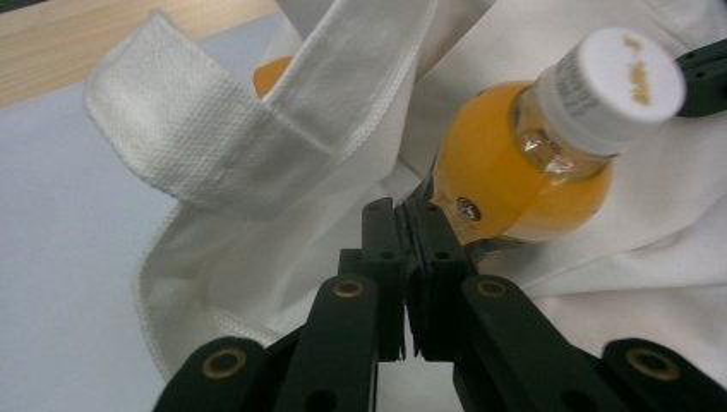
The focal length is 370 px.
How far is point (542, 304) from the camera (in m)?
0.196
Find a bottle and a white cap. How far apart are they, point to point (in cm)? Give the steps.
Bottle: pixel (539, 134), depth ≈ 10.9 cm
White cap: pixel (612, 90), depth ≈ 9.0 cm
Gap in the image plane ≈ 1.2 cm
Depth gap = 10.9 − 9.0 = 1.9 cm
Distance = √(gap in the image plane² + depth gap²) = √(1.2² + 1.9²) = 2.2 cm
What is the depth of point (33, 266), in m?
0.202
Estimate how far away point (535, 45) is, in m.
0.180
